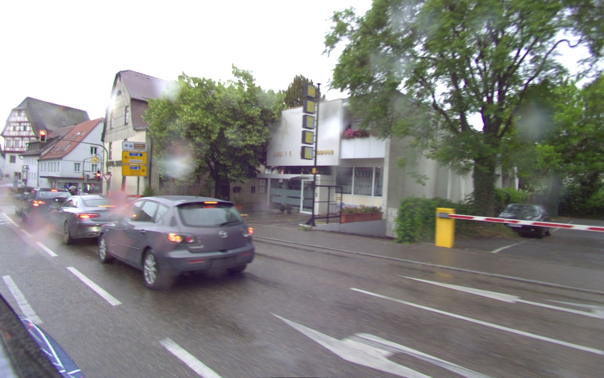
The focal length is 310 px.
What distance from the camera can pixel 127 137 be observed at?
95.2ft

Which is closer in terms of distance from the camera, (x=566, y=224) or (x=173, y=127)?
(x=566, y=224)

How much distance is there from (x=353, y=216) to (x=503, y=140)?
663cm

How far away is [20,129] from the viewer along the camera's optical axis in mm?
69699

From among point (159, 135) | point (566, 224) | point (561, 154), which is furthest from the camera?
point (561, 154)

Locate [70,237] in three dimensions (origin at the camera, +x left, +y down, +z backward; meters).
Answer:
(6.50, 1.38, -8.99)

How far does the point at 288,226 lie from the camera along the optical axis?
46.1 ft

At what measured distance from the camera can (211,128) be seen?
19.8 metres

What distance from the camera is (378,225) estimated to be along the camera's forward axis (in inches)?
636

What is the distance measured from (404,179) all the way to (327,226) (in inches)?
278

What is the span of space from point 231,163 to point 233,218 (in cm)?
1546

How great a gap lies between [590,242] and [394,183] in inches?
417

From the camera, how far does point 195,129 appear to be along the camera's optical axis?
64.5 ft

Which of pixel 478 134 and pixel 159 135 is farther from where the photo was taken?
pixel 159 135

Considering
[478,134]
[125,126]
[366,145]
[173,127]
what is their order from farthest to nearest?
[125,126], [173,127], [366,145], [478,134]

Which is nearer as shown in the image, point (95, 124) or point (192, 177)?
point (192, 177)

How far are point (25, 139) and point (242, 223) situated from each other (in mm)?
87635

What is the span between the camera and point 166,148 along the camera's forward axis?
21287 millimetres

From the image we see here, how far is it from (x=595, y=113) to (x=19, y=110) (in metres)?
96.6

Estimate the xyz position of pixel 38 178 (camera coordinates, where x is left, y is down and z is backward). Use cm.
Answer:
(4357, -151, -5290)

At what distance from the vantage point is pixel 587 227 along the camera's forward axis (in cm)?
679

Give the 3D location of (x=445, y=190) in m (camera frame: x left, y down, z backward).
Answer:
(-9.84, 0.15, -20.87)

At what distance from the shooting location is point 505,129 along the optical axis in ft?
40.9
